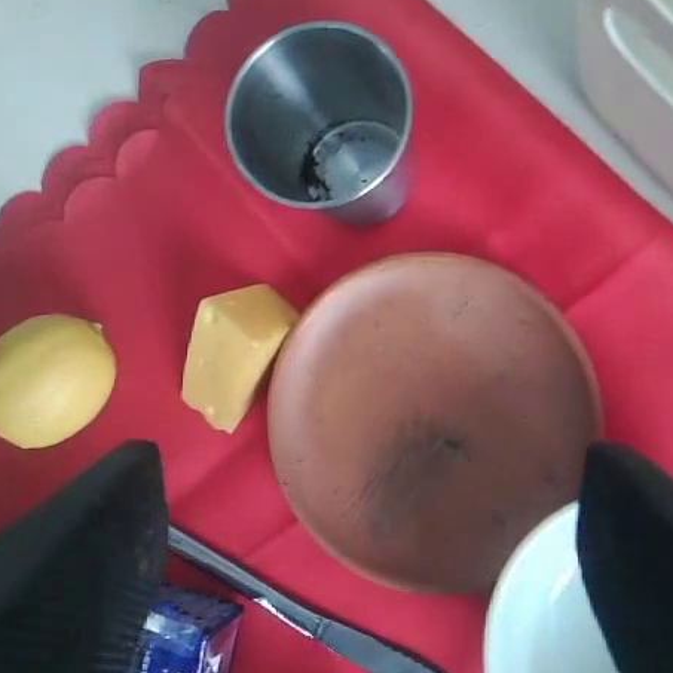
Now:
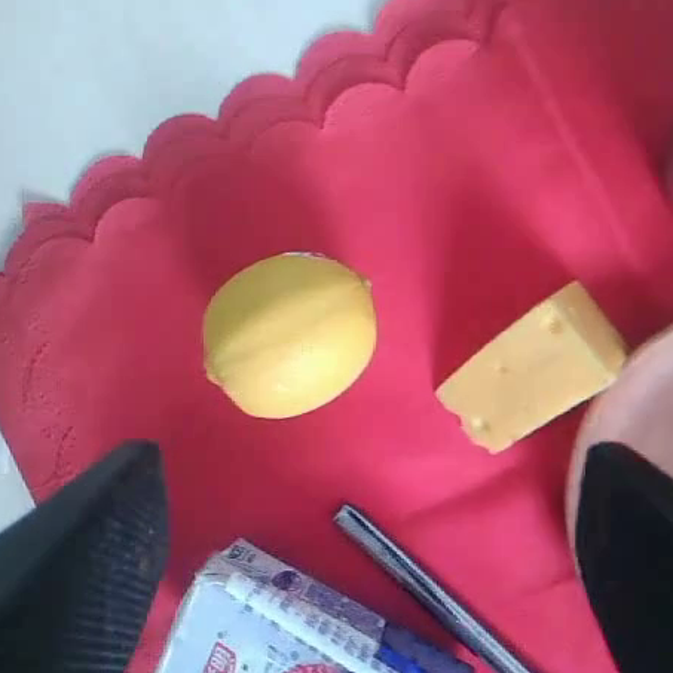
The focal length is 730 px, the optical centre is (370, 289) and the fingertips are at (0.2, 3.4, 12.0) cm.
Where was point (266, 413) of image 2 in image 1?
[35, 444]
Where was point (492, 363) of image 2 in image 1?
[198, 360]
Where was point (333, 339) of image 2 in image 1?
[63, 374]
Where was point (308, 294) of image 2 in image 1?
[33, 343]
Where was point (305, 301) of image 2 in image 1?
[31, 349]
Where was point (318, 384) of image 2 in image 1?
[68, 411]
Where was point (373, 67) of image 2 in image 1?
[92, 166]
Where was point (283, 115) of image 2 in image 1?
[34, 219]
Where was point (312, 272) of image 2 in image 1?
[39, 326]
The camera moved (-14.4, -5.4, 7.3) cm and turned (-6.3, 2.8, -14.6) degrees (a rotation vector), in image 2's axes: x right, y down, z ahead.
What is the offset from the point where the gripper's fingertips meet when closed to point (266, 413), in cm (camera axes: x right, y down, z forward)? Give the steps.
Same point in image 1: (35, 444)
Lens distortion: small
Corrected for the turn = (35, 444) rotated by (6.3, -2.8, 14.6) degrees = (-24, 271)
Disparity in x = -24 - 266 = -290 px
Pixels from centre = -24 - 370 = -394 px
Depth = (focal length · move right - pixels from centre · move ahead) / disparity = (730 · (-14.4) - (-394) · 7.3) / (-290) = (-10512 - (-2876.2)) / (-290) = -7635.8 / (-290) = 26.3 cm
Right of the camera = (x - centre x) · depth / focal length = (266 - 370) · 26.3 / 730 = -3.7 cm
Down from the camera = (y - centre y) · depth / focal length = (413 - 289) · 26.3 / 730 = 4.5 cm
From the fingertips = (right, down, depth) - fingertips = (-3.7, 4.5, 26.3) - (0.2, 3.4, 12.0) = (-3.9, 1.1, 14.3) cm
Is that point where the fingertips would close? no
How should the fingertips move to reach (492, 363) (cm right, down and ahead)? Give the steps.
Same point in image 1: (198, 360)
Lens distortion: small
Corrected for the turn = (198, 360) rotated by (6.3, -2.8, 14.6) degrees = (158, 230)
Disparity in x = 158 - 492 = -334 px
Pixels from centre = 158 - 370 = -212 px
Depth = (focal length · move right - pixels from centre · move ahead) / disparity = (730 · (-14.4) - (-212) · 7.3) / (-334) = (-10512 - (-1547.6)) / (-334) = -8964.4 / (-334) = 26.8 cm
Right of the camera = (x - centre x) · depth / focal length = (492 - 370) · 26.8 / 730 = 4.5 cm
Down from the camera = (y - centre y) · depth / focal length = (363 - 289) · 26.8 / 730 = 2.7 cm
From the fingertips = (right, down, depth) - fingertips = (4.5, 2.7, 26.8) - (0.2, 3.4, 12.0) = (4.3, -0.7, 14.8) cm
Is that point where the fingertips would close? no
